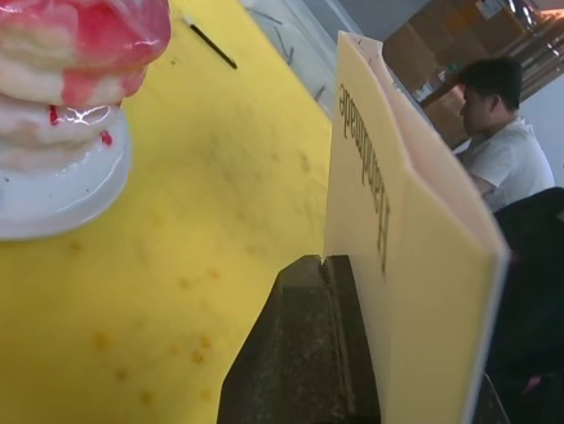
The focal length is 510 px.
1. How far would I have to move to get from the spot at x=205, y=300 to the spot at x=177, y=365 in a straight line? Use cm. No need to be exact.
distance from the spot at x=205, y=300 to the spot at x=177, y=365 is roughly 4 cm
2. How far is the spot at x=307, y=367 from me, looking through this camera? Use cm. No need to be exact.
Seen from the camera, the spot at x=307, y=367 lies at a depth of 6 cm.
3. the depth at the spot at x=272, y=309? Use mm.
Along the camera's viewing axis, the spot at x=272, y=309 is 71 mm out.
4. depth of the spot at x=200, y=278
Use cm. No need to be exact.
The spot at x=200, y=278 has a depth from the camera of 21 cm.
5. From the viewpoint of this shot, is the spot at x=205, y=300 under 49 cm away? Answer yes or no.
Yes.
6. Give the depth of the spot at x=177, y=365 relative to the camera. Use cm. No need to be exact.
The estimated depth of the spot at x=177, y=365 from the camera is 17 cm.
